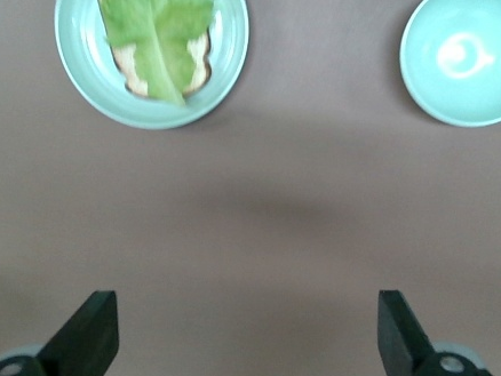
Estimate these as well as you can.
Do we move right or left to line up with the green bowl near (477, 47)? right
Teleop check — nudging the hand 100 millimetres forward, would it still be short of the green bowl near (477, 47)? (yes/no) yes
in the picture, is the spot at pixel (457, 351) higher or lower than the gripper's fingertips lower
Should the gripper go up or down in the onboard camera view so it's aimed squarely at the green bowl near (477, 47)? up
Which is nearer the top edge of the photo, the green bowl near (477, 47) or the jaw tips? the green bowl near (477, 47)
